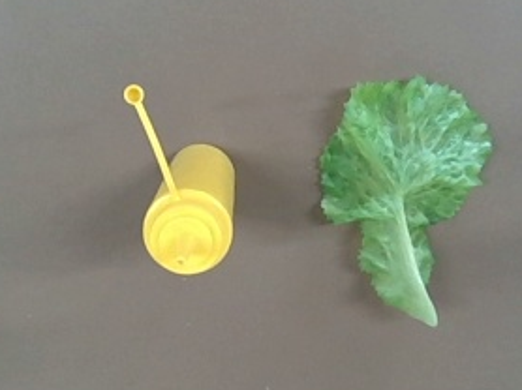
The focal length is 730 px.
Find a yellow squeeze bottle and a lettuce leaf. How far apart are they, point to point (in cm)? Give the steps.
Yellow squeeze bottle: at (188, 220), depth: about 37.1 cm
Lettuce leaf: at (408, 149), depth: about 50.0 cm
Difference across the image: about 14.8 cm
Depth difference = 50.0 - 37.1 = 12.9 cm
Straight-line distance = sqrt(difference across the image^2 + depth difference^2) = sqrt(14.8^2 + 12.9^2) = 19.6 cm
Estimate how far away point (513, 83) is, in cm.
50.5
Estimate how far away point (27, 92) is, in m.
0.504
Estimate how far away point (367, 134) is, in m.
0.487
